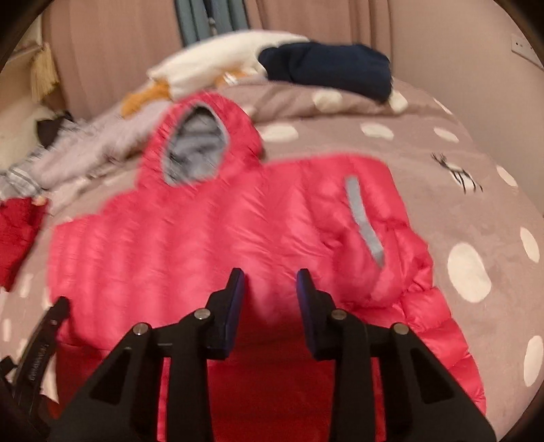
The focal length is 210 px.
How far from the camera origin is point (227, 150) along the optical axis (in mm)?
287

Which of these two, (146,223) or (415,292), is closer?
(415,292)

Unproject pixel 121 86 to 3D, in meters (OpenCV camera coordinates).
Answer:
(-0.941, -0.847, 0.832)

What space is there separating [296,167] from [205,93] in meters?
0.264

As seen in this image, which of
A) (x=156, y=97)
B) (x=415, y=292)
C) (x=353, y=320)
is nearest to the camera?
(x=353, y=320)

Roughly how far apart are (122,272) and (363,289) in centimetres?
18.3

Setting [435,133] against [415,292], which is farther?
[435,133]

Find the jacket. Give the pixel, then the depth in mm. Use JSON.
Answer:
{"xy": [238, 231], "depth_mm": 147}

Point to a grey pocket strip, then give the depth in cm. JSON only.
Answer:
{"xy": [362, 218], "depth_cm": 13.7}

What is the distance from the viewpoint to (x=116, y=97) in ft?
2.853

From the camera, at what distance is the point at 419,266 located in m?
0.131

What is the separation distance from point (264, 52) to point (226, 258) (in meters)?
0.469

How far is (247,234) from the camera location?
145 mm

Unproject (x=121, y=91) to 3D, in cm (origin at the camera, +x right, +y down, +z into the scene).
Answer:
(-95.5, -82.1, 85.7)

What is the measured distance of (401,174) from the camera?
244mm

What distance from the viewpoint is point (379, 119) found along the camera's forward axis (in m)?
0.377

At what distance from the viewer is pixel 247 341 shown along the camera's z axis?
0.383 ft

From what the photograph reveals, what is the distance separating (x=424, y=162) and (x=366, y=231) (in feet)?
0.767

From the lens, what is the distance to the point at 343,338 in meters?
0.064
